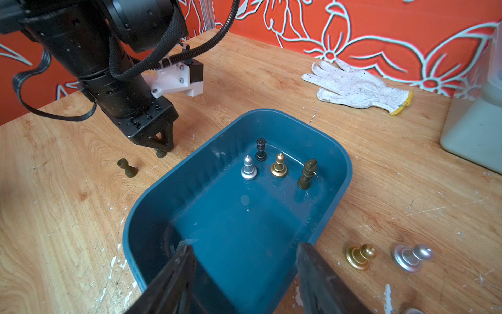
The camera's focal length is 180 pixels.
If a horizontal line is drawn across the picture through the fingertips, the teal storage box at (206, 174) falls above it.
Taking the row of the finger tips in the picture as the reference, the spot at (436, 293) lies below it.
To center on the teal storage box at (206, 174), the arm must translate left.
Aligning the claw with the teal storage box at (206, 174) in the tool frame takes 60 mm to the left and 55 mm down.
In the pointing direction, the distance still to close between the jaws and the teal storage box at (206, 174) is 157 mm.
